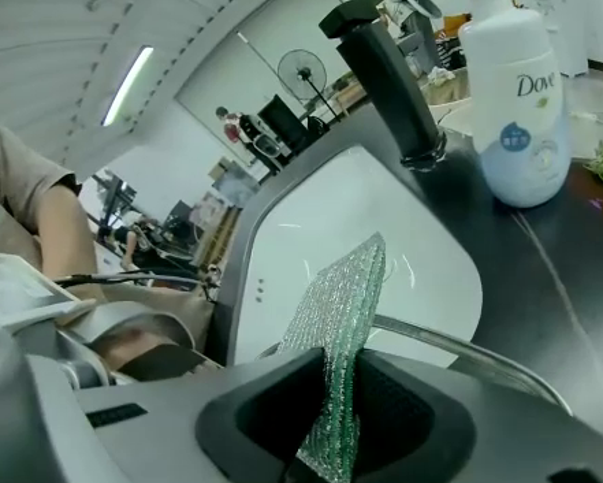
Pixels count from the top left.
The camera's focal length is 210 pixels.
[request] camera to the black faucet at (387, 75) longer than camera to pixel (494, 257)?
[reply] yep
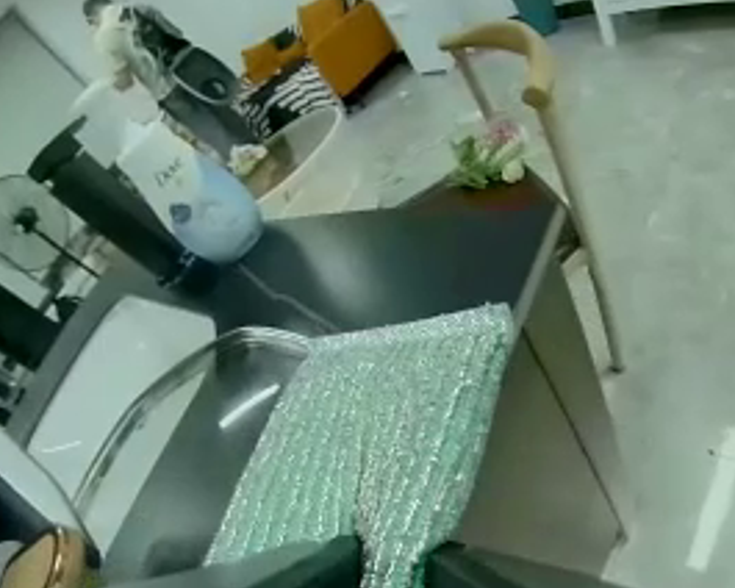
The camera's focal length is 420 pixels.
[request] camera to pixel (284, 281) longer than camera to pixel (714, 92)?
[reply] nope
